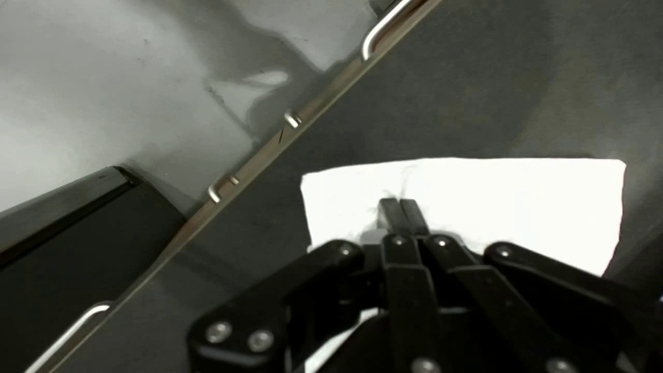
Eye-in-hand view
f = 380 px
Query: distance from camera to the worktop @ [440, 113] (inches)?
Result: 6.5 inches
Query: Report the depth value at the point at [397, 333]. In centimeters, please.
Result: 7.7 centimeters
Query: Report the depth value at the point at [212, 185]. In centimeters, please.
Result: 102.3 centimeters
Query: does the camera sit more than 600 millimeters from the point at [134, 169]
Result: Yes
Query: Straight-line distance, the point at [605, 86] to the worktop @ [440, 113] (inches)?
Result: 3.0 inches
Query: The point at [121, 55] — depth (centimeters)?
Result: 92.0 centimeters
